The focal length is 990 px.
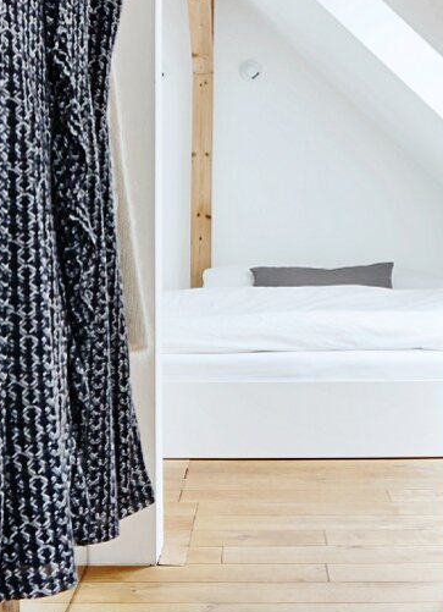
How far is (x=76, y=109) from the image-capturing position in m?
1.08

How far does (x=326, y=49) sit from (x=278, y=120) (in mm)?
988

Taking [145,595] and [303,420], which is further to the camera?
[303,420]

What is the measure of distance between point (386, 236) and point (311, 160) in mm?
621

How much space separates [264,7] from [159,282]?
9.14 ft

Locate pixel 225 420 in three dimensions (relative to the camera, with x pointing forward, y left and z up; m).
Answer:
(3.80, -0.02, -0.42)

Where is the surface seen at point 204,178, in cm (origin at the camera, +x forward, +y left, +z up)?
(569, 10, 73)

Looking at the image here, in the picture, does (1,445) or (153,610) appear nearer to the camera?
(1,445)

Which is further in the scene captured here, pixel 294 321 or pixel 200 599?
pixel 294 321

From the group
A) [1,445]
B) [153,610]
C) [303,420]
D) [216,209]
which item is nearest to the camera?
[1,445]

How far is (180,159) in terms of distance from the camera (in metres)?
5.80

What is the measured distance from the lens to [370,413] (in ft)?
12.4

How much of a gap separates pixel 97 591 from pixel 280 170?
342 cm

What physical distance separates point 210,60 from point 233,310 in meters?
1.88

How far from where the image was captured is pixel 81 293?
1115 mm

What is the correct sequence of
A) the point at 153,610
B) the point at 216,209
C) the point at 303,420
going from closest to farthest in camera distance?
the point at 153,610
the point at 303,420
the point at 216,209

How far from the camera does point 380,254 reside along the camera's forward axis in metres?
5.73

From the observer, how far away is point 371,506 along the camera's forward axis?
10.7 feet

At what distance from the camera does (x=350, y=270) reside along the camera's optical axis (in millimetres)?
5291

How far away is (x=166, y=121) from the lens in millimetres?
5808

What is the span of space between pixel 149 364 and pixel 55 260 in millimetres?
1873

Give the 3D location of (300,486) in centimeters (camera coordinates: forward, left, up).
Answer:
(349, -28, -61)

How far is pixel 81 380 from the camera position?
44.4 inches
